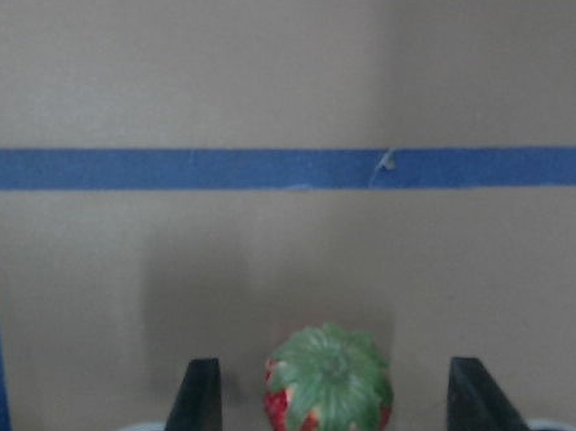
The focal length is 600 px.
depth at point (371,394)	5.2 inches
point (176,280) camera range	5.6 inches
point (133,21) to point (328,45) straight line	1.6 inches
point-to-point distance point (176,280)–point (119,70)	1.9 inches
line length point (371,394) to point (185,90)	3.0 inches
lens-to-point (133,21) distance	5.0 inches
